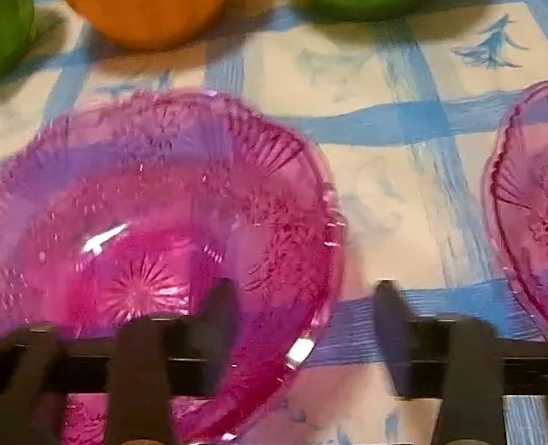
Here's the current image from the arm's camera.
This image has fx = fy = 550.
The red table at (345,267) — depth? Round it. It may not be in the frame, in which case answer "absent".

absent

Where in the image can you see a blue-checked tablecloth? It may not be in the frame, in which case answer "absent".

(455,121)

Need depth of the spot at (231,273) from the camera. Round it.

About 24 cm.

